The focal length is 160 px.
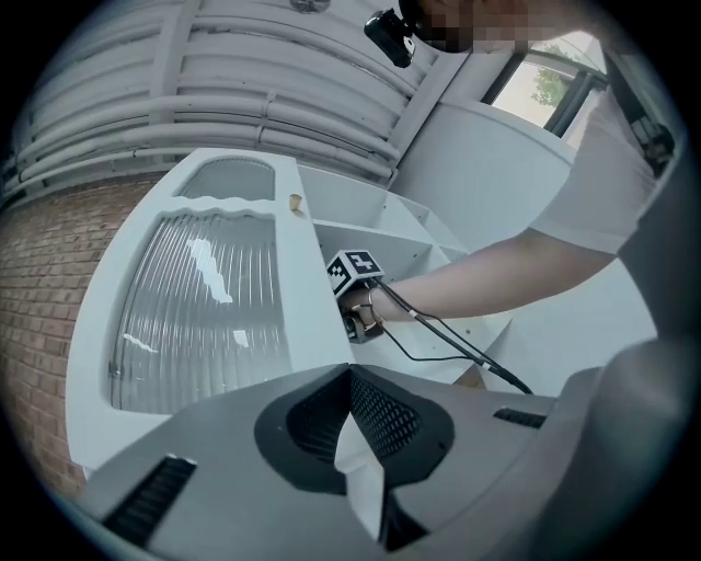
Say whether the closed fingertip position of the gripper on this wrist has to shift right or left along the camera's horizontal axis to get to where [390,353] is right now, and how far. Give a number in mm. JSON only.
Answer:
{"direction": "right", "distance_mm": 113}

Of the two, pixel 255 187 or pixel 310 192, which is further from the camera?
pixel 310 192

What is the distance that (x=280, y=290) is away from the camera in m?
0.169

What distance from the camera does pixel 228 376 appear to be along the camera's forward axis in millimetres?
107

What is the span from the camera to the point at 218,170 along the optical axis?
0.267 m

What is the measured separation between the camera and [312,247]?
0.224 metres

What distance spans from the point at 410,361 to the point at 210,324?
523 mm

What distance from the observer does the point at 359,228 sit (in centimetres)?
34.5

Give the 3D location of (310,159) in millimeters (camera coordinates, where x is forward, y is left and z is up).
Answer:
(979, 278, 837)

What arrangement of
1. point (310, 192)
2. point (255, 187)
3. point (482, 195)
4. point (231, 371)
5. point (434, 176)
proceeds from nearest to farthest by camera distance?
point (231, 371) < point (255, 187) < point (310, 192) < point (482, 195) < point (434, 176)

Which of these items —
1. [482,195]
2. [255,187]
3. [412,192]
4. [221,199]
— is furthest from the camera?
[412,192]

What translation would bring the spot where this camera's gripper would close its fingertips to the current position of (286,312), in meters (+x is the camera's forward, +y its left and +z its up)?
(0.046, 0.072, 0.021)

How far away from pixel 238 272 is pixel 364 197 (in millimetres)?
582

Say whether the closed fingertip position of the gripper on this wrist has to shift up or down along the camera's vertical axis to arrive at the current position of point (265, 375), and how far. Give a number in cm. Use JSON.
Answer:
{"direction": "down", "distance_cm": 2.7}

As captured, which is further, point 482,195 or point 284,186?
point 482,195

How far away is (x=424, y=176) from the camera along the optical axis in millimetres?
1129

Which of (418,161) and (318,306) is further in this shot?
(418,161)

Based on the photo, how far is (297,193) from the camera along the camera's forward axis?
301mm

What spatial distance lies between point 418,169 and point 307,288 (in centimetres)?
148.5

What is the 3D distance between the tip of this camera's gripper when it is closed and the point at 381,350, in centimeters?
39.9

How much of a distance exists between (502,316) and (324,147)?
1.289m

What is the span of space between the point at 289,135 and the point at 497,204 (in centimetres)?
130.4

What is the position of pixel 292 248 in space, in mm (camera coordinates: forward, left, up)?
(210, 76, 43)

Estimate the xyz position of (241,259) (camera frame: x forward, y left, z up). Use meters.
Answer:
(0.179, 0.132, 0.026)

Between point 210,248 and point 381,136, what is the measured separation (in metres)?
1.703

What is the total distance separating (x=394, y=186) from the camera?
1387 millimetres

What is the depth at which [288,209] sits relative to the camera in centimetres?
25.6
